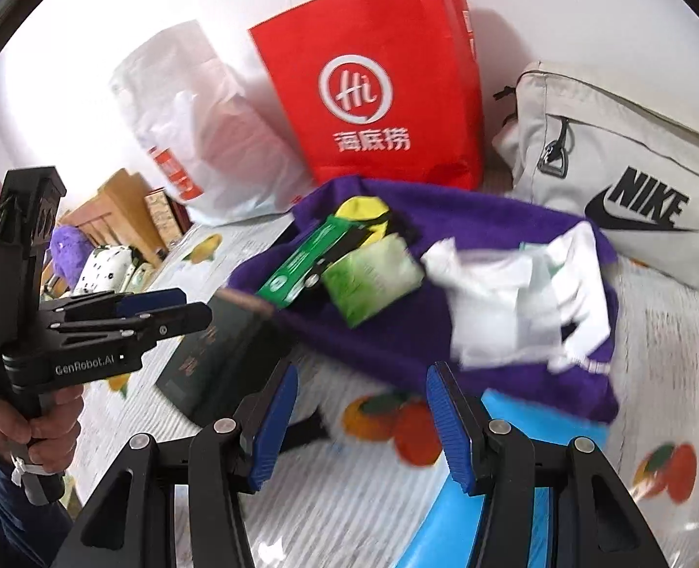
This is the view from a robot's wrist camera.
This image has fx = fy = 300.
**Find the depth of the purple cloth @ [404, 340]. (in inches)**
9.8 inches.

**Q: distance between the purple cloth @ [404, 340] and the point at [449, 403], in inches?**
6.4 inches.

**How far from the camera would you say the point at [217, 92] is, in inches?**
12.2 inches.

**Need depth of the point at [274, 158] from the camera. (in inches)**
15.5 inches.

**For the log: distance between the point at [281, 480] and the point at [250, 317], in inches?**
5.4 inches.

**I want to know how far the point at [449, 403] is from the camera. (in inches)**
3.5 inches.

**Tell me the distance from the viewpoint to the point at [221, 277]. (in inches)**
15.3 inches.

